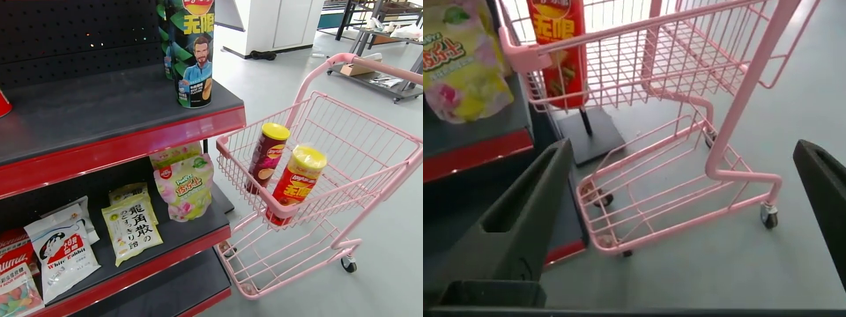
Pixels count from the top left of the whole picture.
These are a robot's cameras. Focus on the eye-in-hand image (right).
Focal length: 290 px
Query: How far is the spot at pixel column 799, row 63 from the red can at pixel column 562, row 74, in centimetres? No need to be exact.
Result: Roughly 162 cm.
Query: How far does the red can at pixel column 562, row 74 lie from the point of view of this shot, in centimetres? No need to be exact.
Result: Roughly 41 cm.
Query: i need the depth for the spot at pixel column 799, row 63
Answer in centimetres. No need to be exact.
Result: Roughly 157 cm.
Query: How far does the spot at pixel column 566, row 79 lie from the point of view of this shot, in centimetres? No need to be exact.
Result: Roughly 42 cm.
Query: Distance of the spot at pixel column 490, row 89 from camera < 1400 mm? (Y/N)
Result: Y.
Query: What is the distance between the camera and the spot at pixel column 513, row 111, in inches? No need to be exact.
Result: Roughly 25 in.
